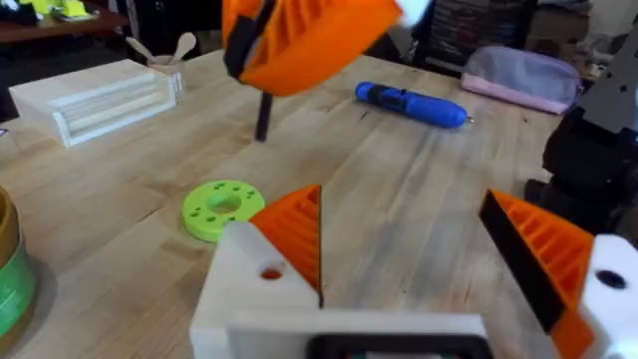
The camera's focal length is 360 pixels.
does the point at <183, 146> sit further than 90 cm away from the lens no
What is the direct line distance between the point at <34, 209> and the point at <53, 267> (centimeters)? 9.7 cm
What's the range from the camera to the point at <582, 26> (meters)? 1.582 m
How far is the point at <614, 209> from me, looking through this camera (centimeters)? 37.7 cm
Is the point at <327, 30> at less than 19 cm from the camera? yes
